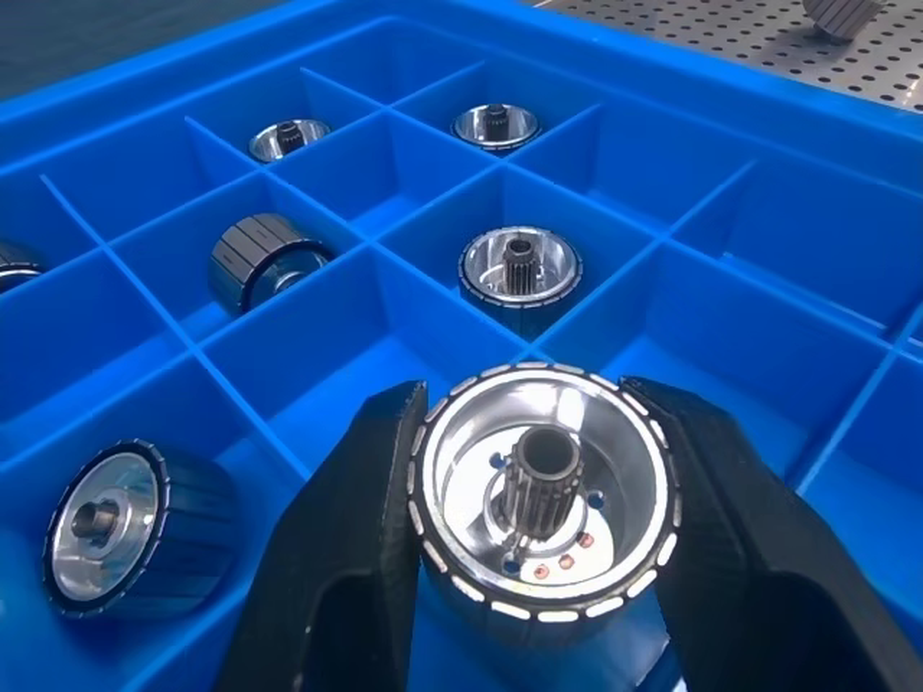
(1) I'm wondering whether the shiny ribbed roller is less wide than 3in.
Solution: yes
(2) What is the distance between the camera and the shiny ribbed roller?
Solution: 3.0in
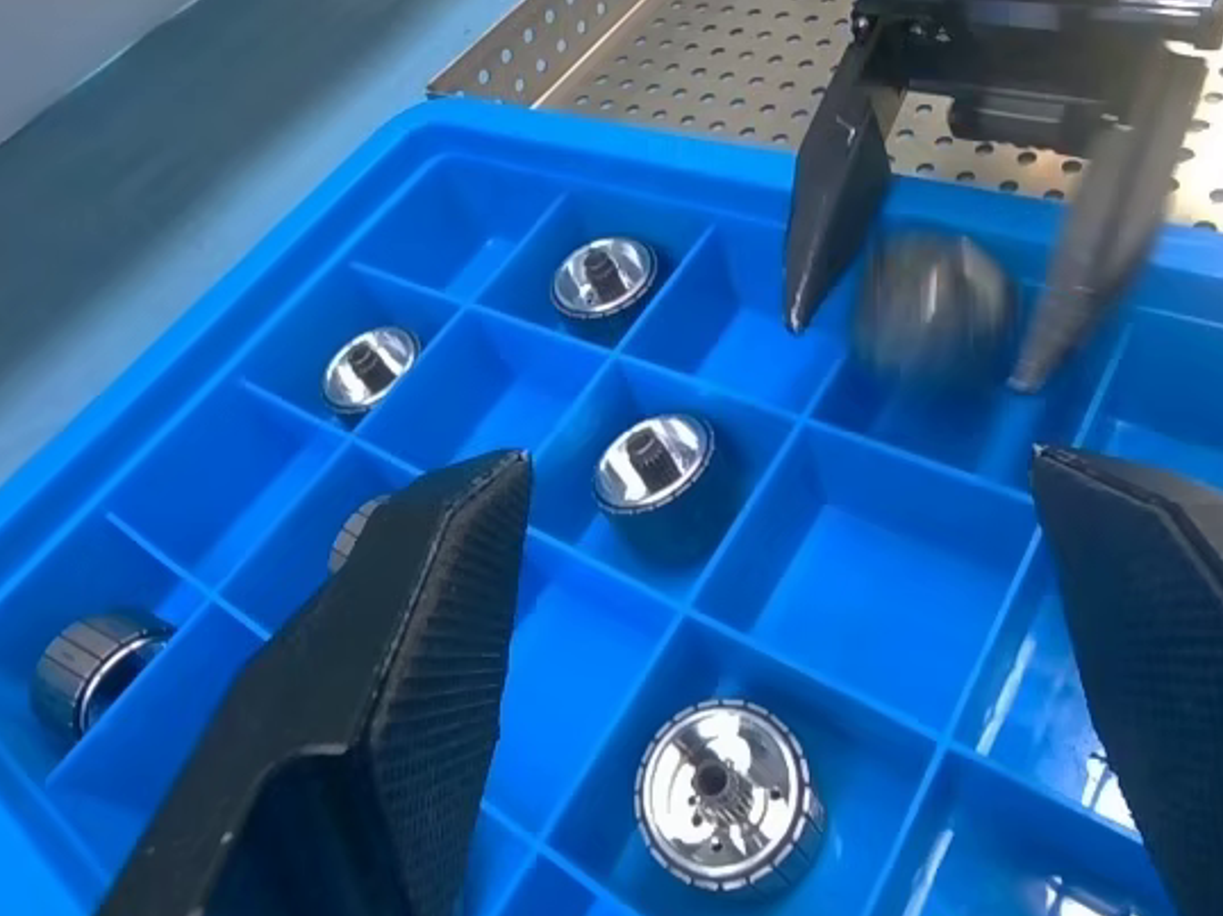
(3) I'm wondering whether the blurred silver roller is less wide than 0.8in.
Solution: no
(4) What is the distance between the camera and the blurred silver roller?
Solution: 7.8in
